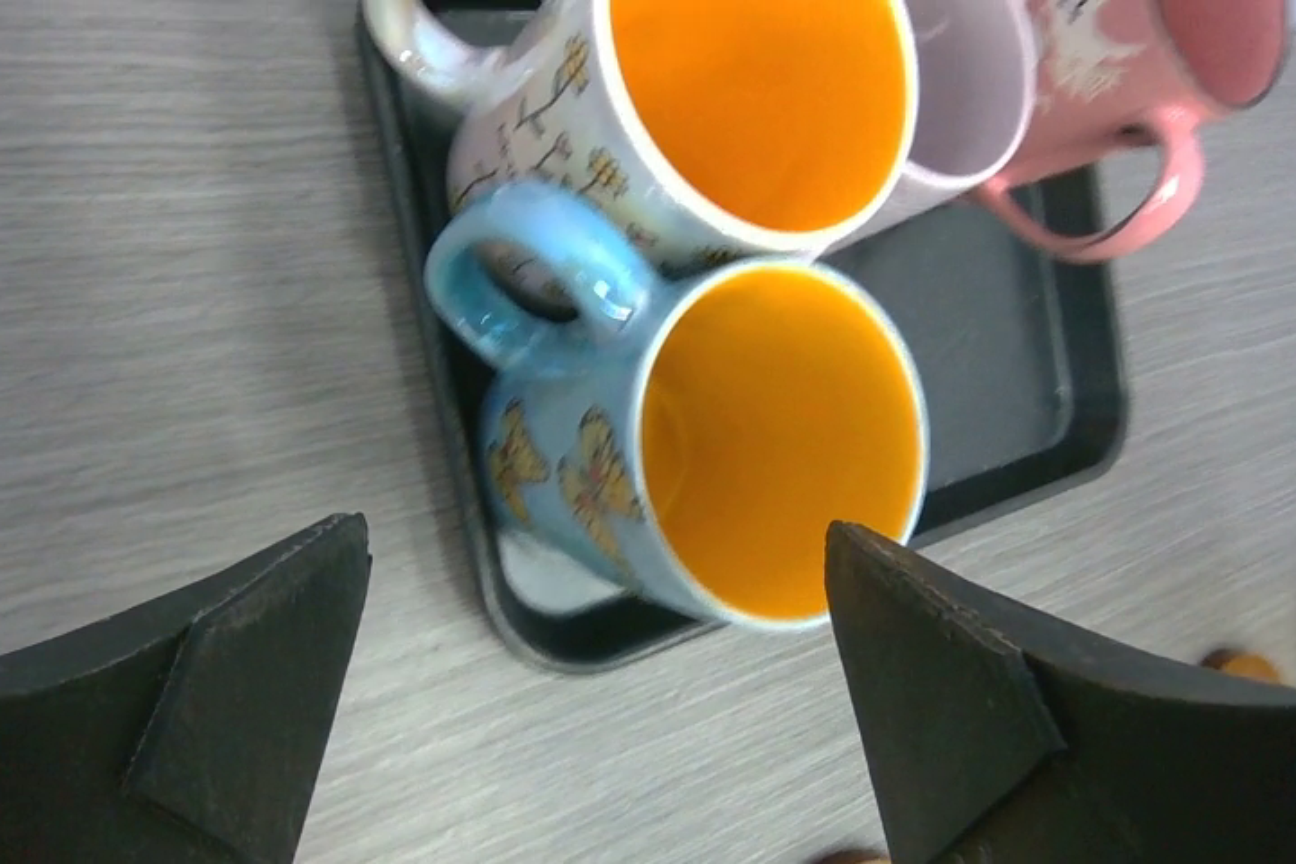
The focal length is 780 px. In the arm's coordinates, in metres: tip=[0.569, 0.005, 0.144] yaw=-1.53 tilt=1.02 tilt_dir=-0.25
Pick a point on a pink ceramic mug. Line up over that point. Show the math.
Pink ceramic mug: pixel (1154, 63)
Where the gripper would land: (459, 518)
Error right in the picture ≈ 0.198 m
Error up in the picture ≈ 0.145 m
Picture right, in the arm's axes = (cos(yaw), sin(yaw)) = (cos(-1.53), sin(-1.53)) = (0.041, -0.999)
Picture up, in the arm's axes = (-sin(yaw), cos(yaw)) = (0.999, 0.041)
Move = error right * picture right + error up * picture up = 0.198 * (0.041, -0.999) + 0.145 * (0.999, 0.041) = (0.153, -0.192) m
Target = tip + move = (0.569, 0.005) + (0.153, -0.192) = (0.722, -0.187) m
Distance to move = sqrt(0.153^2 + (-0.192)^2) = 0.246 m
Lined up before moving (within 0.02 m)? 0.246 >= 0.02, so no
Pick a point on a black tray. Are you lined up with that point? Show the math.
Black tray: pixel (1001, 314)
Where the gripper would land: (459, 518)
Error right in the picture ≈ 0.272 m
Error up in the picture ≈ 0.096 m
Picture right, in the arm's axes = (cos(yaw), sin(yaw)) = (cos(-1.53), sin(-1.53)) = (0.041, -0.999)
Picture up, in the arm's axes = (-sin(yaw), cos(yaw)) = (0.999, 0.041)
Move = error right * picture right + error up * picture up = 0.272 * (0.041, -0.999) + 0.096 * (0.999, 0.041) = (0.107, -0.268) m
Target = tip + move = (0.569, 0.005) + (0.107, -0.268) = (0.676, -0.263) m
Distance to move = sqrt(0.107^2 + (-0.268)^2) = 0.289 m
Lined up (within 0.02 m)? 0.289 >= 0.02, so no
